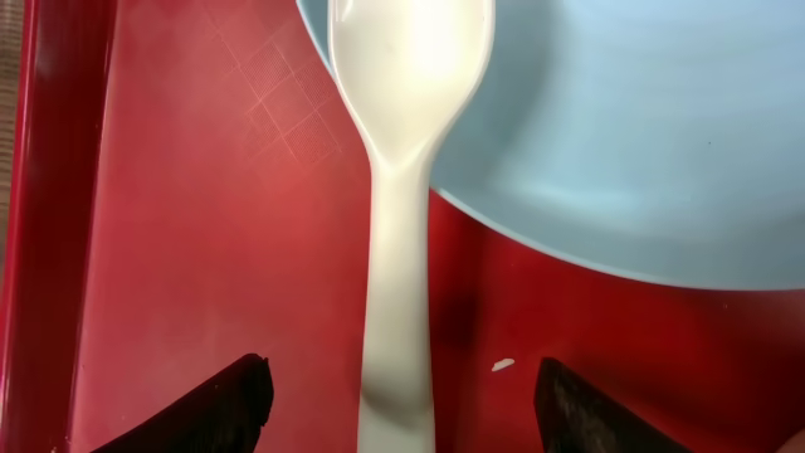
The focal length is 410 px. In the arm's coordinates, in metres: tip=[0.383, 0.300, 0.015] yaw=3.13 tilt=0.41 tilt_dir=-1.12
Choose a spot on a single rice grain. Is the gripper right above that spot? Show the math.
Single rice grain: at (502, 365)
Going straight down, the gripper lands at: (397, 375)
Gap right in the picture ≈ 0.025 m
Gap up in the picture ≈ -0.005 m (measured in the arm's xy plane; from this camera angle, the point appears above the landing spot)
Picture right, in the arm's axes = (cos(yaw), sin(yaw)) = (cos(3.13), sin(3.13)) = (-1.000, 0.012)
Picture up, in the arm's axes = (-sin(yaw), cos(yaw)) = (-0.012, -1.000)
Move = gap right × picture right + gap up × picture up = 0.025 × (-1.000, 0.012) + (-0.005) × (-0.012, -1.000) = (-0.025, 0.005) m
Goal = tip + move = (0.383, 0.300) + (-0.025, 0.005) = (0.358, 0.305) m
Length of the move = √((-0.025)² + 0.005²) = 0.025 m
Lined up (within 0.02 m)? 0.025 ≥ 0.02, so no
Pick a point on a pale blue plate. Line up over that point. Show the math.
Pale blue plate: at (629, 126)
Going straight down, the gripper lands at: (397, 375)
Gap right in the picture ≈ 0.054 m
Gap up in the picture ≈ 0.059 m
Picture right, in the arm's axes = (cos(yaw), sin(yaw)) = (cos(3.13), sin(3.13)) = (-1.000, 0.012)
Picture up, in the arm's axes = (-sin(yaw), cos(yaw)) = (-0.012, -1.000)
Move = gap right × picture right + gap up × picture up = 0.054 × (-1.000, 0.012) + 0.059 × (-0.012, -1.000) = (-0.055, -0.058) m
Goal = tip + move = (0.383, 0.300) + (-0.055, -0.058) = (0.328, 0.242) m
Length of the move = √((-0.055)² + (-0.058)²) = 0.080 m
Lined up to begin with (within 0.02 m)? 0.080 ≥ 0.02, so no
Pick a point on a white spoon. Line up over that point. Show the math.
White spoon: at (403, 189)
Going straight down, the gripper lands at: (397, 375)
Gap right in the picture ≈ 0.003 m
Gap up in the picture ≈ 0.042 m
Picture right, in the arm's axes = (cos(yaw), sin(yaw)) = (cos(3.13), sin(3.13)) = (-1.000, 0.012)
Picture up, in the arm's axes = (-sin(yaw), cos(yaw)) = (-0.012, -1.000)
Move = gap right × picture right + gap up × picture up = 0.003 × (-1.000, 0.012) + 0.042 × (-0.012, -1.000) = (-0.004, -0.042) m
Goal = tip + move = (0.383, 0.300) + (-0.004, -0.042) = (0.379, 0.258) m
Length of the move = √((-0.004)² + (-0.042)²) = 0.042 m
Lined up to begin with (within 0.02 m)? 0.042 ≥ 0.02, so no
